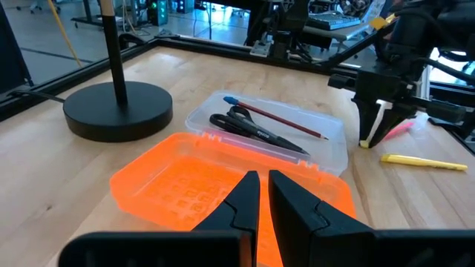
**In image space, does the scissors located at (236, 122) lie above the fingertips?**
Yes.

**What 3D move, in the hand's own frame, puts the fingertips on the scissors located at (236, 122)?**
Left: 1.6 cm, down: 5.1 cm, forward: 25.7 cm.

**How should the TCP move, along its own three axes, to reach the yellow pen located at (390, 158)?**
Right: 21.6 cm, down: 9.9 cm, forward: 23.0 cm.

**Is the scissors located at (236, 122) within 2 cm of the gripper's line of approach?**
No.

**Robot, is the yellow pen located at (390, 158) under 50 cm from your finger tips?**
Yes.

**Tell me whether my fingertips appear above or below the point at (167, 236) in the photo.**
Above.

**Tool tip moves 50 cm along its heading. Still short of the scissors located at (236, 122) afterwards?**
No.

